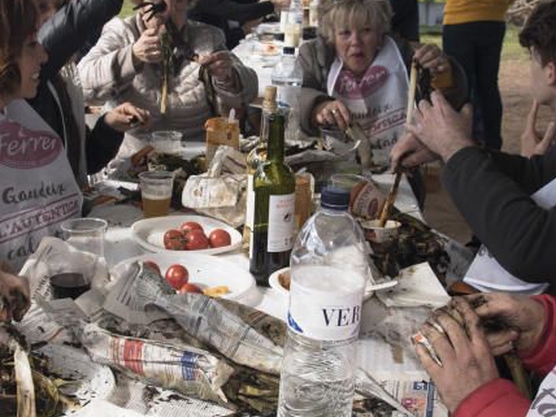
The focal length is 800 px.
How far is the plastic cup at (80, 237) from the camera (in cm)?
229.3
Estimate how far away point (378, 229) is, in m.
2.709
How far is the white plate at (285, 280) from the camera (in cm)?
241.5
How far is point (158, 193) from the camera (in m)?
3.203
